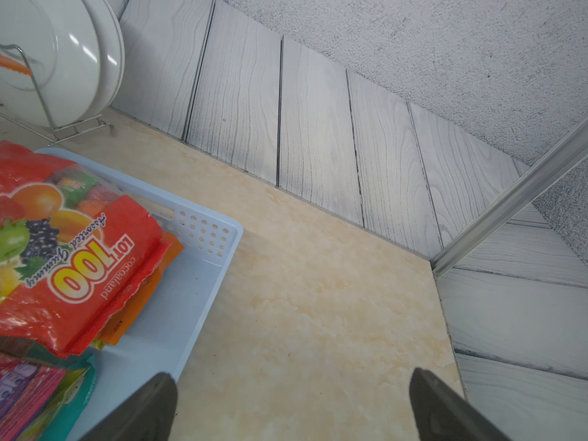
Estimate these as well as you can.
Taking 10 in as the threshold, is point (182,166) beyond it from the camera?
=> yes
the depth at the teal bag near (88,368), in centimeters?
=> Looks like 21.0 cm.
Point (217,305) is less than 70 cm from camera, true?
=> yes
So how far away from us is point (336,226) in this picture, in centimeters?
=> It's about 52.5 cm away.
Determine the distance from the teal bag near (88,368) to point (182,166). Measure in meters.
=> Close to 0.345 m.
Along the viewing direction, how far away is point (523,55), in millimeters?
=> About 385 mm from the camera.
